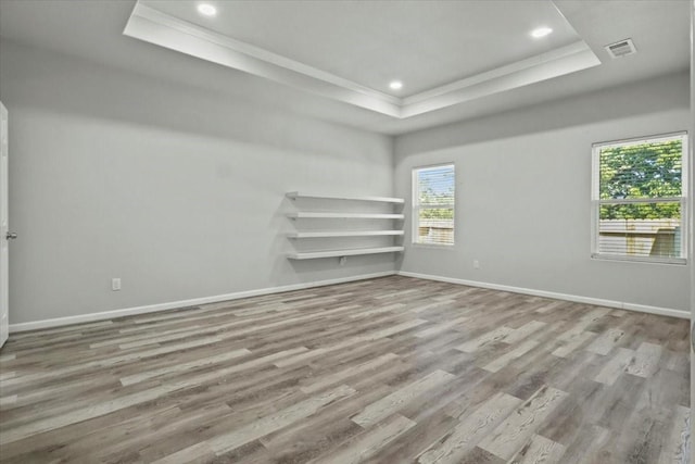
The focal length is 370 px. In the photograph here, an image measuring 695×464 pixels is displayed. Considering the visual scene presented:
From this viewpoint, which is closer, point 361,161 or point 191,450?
point 191,450

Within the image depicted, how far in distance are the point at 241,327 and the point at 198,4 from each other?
288 centimetres

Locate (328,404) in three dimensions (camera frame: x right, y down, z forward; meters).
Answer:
(-0.11, 0.96, 2.08)

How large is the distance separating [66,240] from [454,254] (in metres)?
5.07

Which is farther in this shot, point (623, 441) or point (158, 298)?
point (158, 298)

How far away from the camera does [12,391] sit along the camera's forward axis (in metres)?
2.26

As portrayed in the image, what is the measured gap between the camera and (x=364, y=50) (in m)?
4.04

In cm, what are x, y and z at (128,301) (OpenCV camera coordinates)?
(-233, 74, 400)

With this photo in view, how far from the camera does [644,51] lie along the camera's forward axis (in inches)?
138

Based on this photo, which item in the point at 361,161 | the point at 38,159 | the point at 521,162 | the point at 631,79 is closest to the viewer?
the point at 38,159

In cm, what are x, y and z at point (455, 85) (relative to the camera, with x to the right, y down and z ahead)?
(144, -195, 498)

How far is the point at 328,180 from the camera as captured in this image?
593 cm

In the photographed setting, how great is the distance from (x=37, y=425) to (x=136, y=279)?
2.31m

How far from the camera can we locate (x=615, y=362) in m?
2.72

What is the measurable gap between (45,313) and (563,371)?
4444 mm

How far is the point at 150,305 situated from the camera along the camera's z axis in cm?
412

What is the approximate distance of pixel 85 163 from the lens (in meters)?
3.74

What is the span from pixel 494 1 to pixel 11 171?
4490 mm

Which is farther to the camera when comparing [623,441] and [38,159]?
[38,159]

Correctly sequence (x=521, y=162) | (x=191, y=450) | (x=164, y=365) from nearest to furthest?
(x=191, y=450) → (x=164, y=365) → (x=521, y=162)

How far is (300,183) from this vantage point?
5551 mm

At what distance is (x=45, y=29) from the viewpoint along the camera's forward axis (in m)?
3.19

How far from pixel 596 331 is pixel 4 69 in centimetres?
589
